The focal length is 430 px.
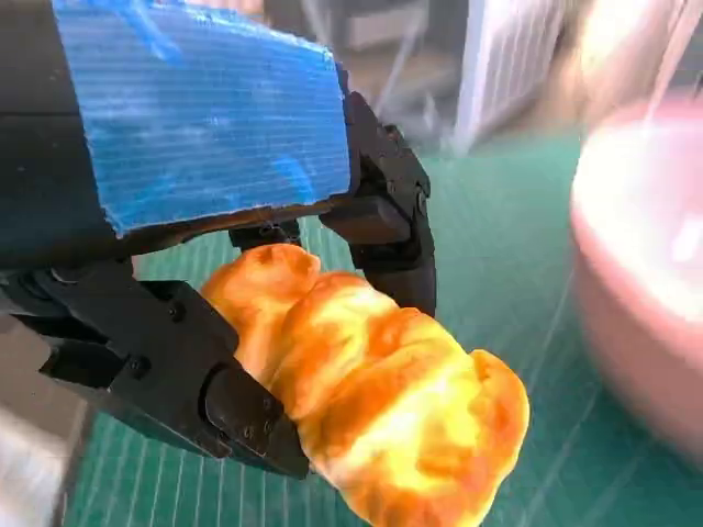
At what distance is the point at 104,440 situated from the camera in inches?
8.39

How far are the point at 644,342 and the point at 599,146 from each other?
3.83 inches

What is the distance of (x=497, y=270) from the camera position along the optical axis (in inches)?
11.02

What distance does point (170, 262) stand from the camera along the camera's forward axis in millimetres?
307

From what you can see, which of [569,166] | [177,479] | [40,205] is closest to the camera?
[40,205]

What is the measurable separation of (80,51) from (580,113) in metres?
2.17

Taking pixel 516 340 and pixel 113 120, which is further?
pixel 516 340

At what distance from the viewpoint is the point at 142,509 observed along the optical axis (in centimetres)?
18.9

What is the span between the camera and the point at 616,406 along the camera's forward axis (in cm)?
20.8

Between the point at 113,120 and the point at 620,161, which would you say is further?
the point at 620,161

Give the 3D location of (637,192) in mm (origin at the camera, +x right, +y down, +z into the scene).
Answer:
(150, -38, 222)

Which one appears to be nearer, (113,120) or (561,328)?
(113,120)

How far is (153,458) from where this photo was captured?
20.5cm

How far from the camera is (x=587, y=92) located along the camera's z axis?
1.84 metres

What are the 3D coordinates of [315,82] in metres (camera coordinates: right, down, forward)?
(-0.006, -0.032, 0.076)

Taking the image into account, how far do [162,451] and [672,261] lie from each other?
0.935ft

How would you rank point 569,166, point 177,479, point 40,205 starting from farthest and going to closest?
point 569,166, point 177,479, point 40,205

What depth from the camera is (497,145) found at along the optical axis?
0.39m

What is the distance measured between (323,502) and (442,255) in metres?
0.17

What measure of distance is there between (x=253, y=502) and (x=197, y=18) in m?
0.19

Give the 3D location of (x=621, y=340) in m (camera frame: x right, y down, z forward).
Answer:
(0.099, 0.027, 0.156)

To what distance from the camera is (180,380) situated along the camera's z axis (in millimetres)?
78

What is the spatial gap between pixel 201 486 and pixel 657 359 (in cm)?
19.1
